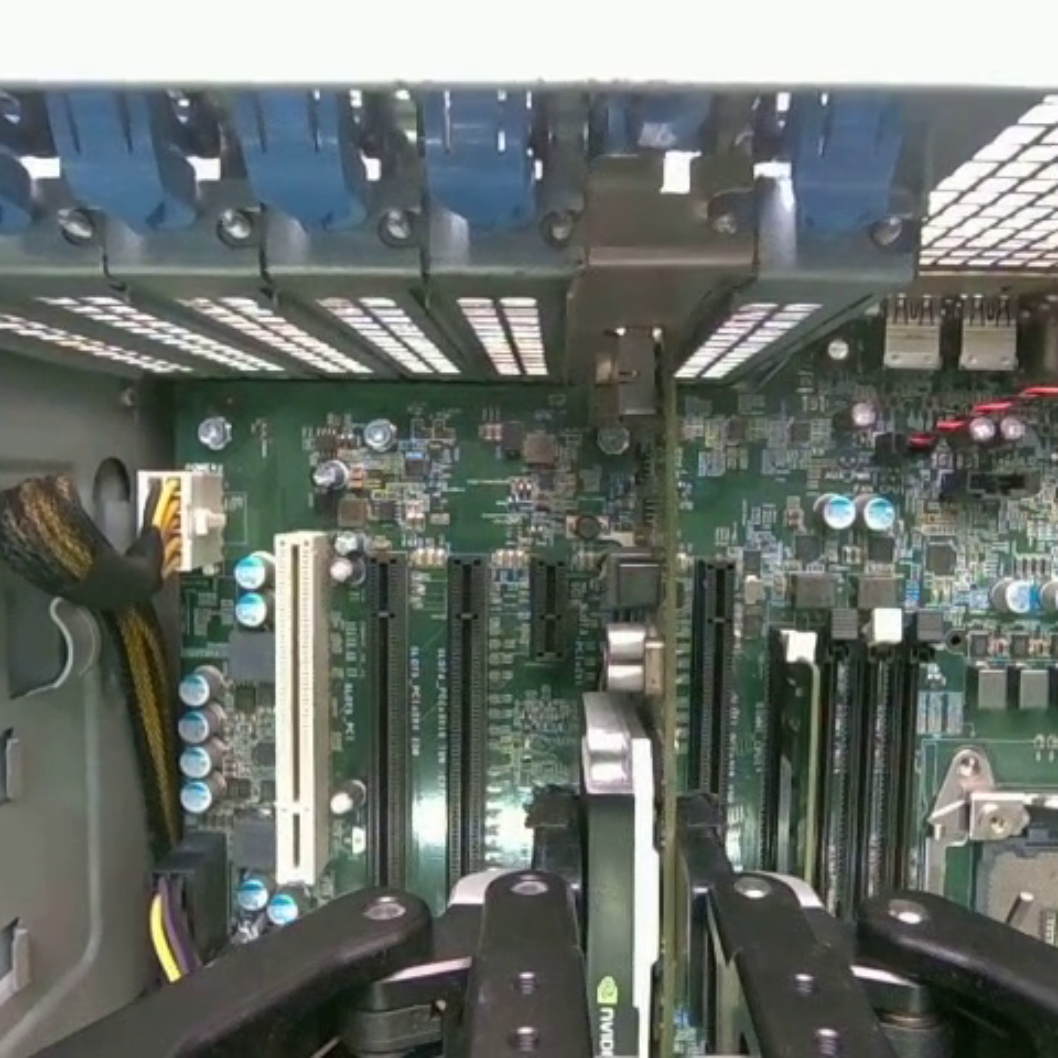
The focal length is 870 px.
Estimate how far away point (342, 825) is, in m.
0.22
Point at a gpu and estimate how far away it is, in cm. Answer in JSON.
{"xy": [616, 884], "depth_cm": 12.4}
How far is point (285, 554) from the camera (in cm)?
20.7
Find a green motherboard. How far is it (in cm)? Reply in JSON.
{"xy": [918, 505], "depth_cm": 21.9}
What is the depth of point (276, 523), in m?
0.22
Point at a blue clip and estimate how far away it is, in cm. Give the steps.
Location: (481, 155)
Edges: (427, 162), (533, 160)
Span in pixels = √((533 − 427)² + (162 − 160)²) = 106 px
Physical span ≈ 1.2 cm
Depth = focal length × physical span / span in pixels = 870 × 1.2 / 106 = 9.8 cm
